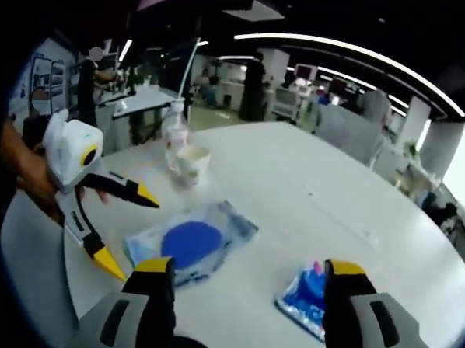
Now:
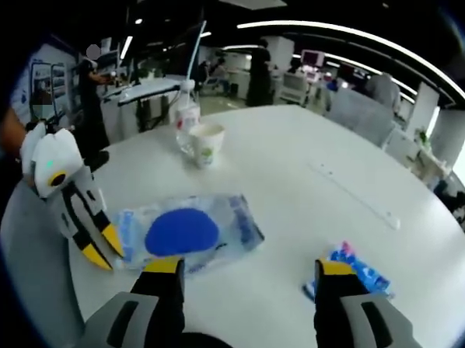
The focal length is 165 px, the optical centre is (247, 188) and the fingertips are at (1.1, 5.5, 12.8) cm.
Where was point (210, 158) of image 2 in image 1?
[196, 179]
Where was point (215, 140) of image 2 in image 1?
[200, 163]
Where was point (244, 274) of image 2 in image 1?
[225, 286]
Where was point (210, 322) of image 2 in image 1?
[194, 328]
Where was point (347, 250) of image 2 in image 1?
[318, 270]
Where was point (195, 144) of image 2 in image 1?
[182, 165]
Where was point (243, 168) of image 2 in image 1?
[229, 186]
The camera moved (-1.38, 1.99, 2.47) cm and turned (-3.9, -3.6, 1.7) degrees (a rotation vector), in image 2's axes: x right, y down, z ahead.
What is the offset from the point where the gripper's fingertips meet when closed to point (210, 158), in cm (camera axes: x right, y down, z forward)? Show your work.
Same point in image 1: (196, 179)
Lens distortion: too large to triangulate
Estimated depth ≈ 32.5 cm
Right of the camera ≈ -7.4 cm
Down from the camera ≈ -6.1 cm
From the fingertips = (right, down, depth) - fingertips = (-7.4, -6.1, 32.5) - (1.1, 5.5, 12.8) = (-8.5, -11.6, 19.7) cm
Would the fingertips close on that exact spot? no
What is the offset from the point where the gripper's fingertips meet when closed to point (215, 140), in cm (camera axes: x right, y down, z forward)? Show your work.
Same point in image 1: (200, 163)
Lens distortion: too large to triangulate
Estimated depth ≈ 30.2 cm
Right of the camera ≈ -6.1 cm
Down from the camera ≈ -9.2 cm
From the fingertips = (right, down, depth) - fingertips = (-6.1, -9.2, 30.2) - (1.1, 5.5, 12.8) = (-7.2, -14.7, 17.4) cm
Would the fingertips close on that exact spot? no
